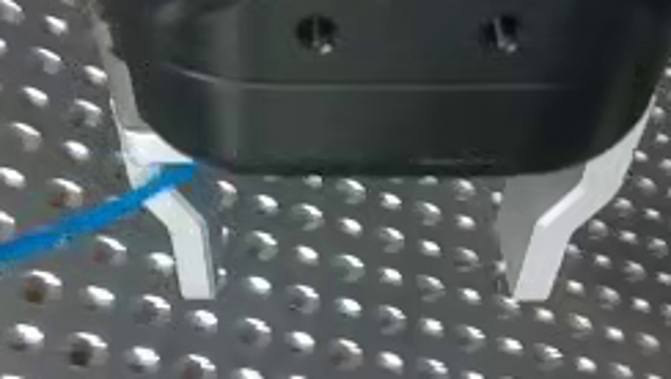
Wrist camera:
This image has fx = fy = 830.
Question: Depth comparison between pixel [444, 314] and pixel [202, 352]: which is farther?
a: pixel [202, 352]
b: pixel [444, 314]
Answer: b

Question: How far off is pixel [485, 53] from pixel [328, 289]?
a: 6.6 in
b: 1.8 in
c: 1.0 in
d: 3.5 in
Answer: a

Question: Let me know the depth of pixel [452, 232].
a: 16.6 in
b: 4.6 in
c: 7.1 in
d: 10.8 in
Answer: d

